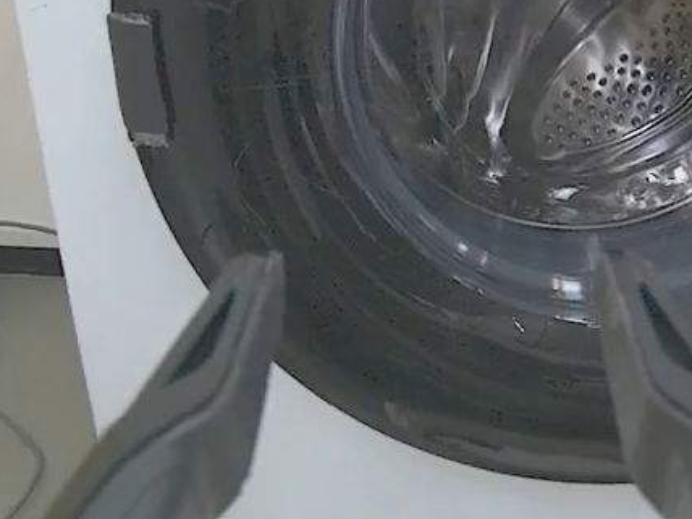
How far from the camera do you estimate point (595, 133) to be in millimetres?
460

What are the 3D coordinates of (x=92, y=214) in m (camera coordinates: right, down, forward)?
(-0.137, -0.025, 0.453)

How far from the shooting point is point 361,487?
54.1 cm

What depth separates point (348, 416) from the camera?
1.671 feet

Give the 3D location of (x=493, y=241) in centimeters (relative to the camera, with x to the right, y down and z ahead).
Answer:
(9.0, -1.0, 47.7)

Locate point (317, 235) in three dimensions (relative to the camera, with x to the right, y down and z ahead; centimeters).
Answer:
(-1.5, -1.3, 42.5)

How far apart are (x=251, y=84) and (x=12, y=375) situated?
2.258 ft

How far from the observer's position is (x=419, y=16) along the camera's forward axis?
416 millimetres

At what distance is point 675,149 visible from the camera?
45.8 centimetres

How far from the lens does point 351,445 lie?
52.2 centimetres

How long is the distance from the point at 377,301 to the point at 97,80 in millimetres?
183

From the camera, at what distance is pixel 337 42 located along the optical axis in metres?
0.41

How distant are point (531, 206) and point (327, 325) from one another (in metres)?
0.15

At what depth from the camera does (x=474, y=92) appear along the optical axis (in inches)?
17.60

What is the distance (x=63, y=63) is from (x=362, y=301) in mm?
194

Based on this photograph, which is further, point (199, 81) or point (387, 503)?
point (387, 503)

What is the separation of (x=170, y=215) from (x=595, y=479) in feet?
0.95

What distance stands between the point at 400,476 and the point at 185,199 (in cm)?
24.8

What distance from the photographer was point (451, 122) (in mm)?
451
